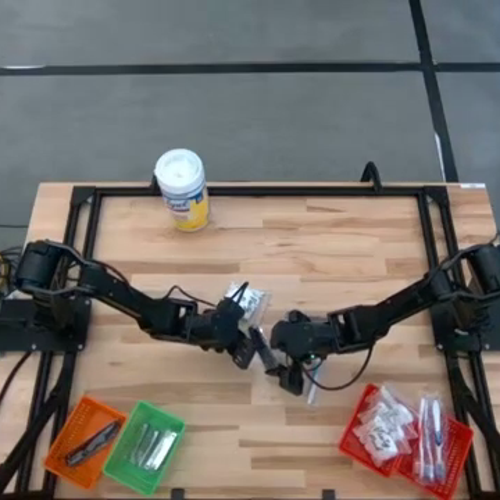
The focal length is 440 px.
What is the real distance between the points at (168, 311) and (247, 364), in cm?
20.2
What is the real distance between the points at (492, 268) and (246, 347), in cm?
47.3
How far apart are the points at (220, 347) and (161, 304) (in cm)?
18.7
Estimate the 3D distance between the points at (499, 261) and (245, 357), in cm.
49.3
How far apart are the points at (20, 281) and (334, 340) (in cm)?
54.2
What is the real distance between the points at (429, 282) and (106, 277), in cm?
51.7
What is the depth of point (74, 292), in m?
0.701
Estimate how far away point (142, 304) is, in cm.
78.7
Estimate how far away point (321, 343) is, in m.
0.810
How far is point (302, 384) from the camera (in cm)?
89.0
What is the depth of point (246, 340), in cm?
91.3
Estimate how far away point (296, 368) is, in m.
0.905
